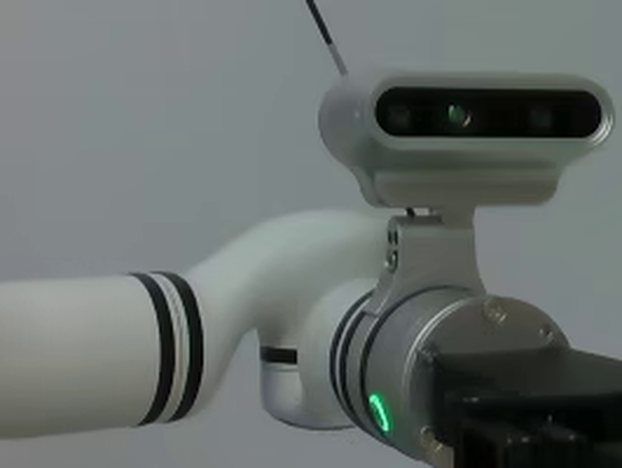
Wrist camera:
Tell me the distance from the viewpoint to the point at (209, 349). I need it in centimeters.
52.5 centimeters
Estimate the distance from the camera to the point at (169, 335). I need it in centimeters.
51.2 centimeters
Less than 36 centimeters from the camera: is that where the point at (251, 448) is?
No
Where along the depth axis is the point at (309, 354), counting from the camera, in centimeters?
52.0 centimeters
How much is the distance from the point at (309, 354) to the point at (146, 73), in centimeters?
32.9 centimeters
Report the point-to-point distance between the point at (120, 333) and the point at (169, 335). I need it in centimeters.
1.8 centimeters
